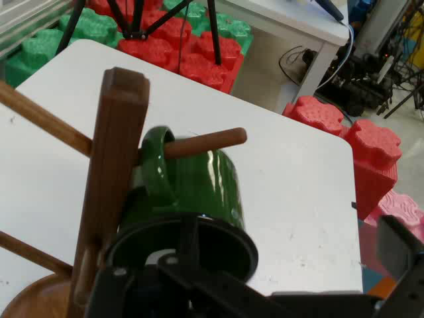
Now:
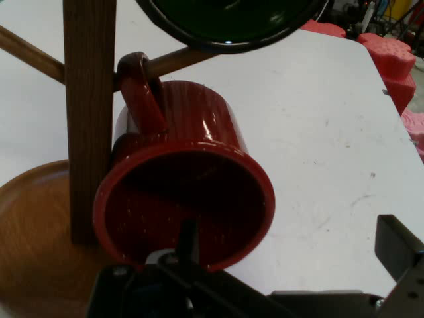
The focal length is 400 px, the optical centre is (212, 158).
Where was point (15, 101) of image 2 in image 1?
[37, 192]
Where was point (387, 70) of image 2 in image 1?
[372, 160]
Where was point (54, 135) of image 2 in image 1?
[63, 232]
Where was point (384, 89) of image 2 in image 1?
[354, 200]
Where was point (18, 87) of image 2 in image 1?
[41, 176]
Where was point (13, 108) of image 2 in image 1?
[34, 200]
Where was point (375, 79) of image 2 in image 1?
[349, 187]
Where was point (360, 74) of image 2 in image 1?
[337, 181]
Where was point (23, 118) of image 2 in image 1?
[41, 211]
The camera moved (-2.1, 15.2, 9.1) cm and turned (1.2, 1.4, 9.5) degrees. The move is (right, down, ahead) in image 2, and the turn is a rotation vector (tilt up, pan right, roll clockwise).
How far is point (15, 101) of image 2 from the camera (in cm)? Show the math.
Same point in image 1: (37, 192)
Lens distortion: small
Without the rotation = (37, 192) rotated by (-1.2, -1.4, -9.5) degrees = (34, 230)
Shift in y = 230 - 101 = 129 px
Pixels from centre = 230 - 158 = 72 px
Depth = (focal length * move down - pixels from centre * move ahead) / shift = (400 * 15.2 - 72 * 9.1) / 129 = (6080 - 655.2) / 129 = 5424.8 / 129 = 42.1 cm
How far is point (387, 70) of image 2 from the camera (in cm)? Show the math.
Same point in image 1: (372, 160)
Lens distortion: small
Without the rotation = (372, 160) rotated by (-1.2, -1.4, -9.5) degrees = (360, 143)
Shift in y = 143 - 70 = 73 px
Pixels from centre = 143 - 158 = -15 px
Depth = (focal length * move down - pixels from centre * move ahead) / shift = (400 * 15.2 - (-15) * 9.1) / 73 = (6080 - (-136.5)) / 73 = 6216.5 / 73 = 85.2 cm
